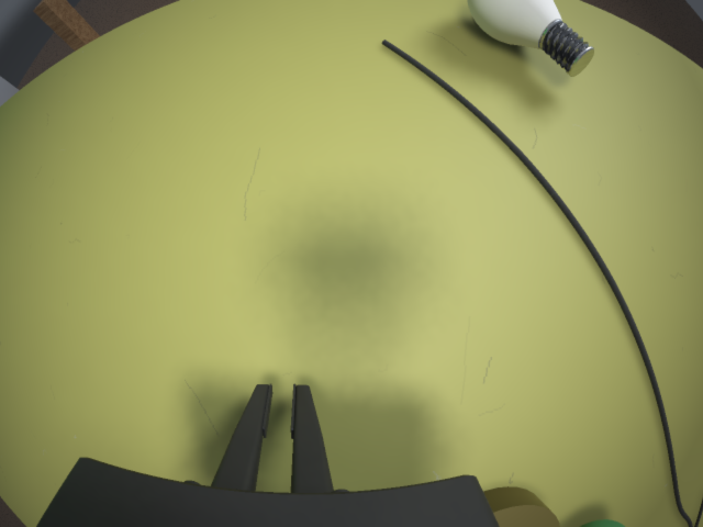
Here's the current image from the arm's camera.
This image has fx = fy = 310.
**Question:** the depth at the bulb at <533, 30>? Roughly is fine. Say it as you would aloud.
**Answer:** Five inches.

**Question:** Which has the lower depth value, the point at <366, 367> or the point at <411, 137>?
**Answer:** The point at <366, 367>.

**Question:** Along the viewing direction, how far away is the point at <76, 401>? Roughly is fine. Say it as you would aloud.
**Answer:** Five inches.

**Question:** Estimate how far the bulb at <533, 30> lies from the point at <411, 137> in the physical scene. Roughly is fine. Say it as you would aloud.
**Answer:** Four inches.

**Question:** Please estimate how far the point at <82, 302> lies from the point at <0, 290>. Roughly is fine. Say it as you would aloud.
**Answer:** Six inches.

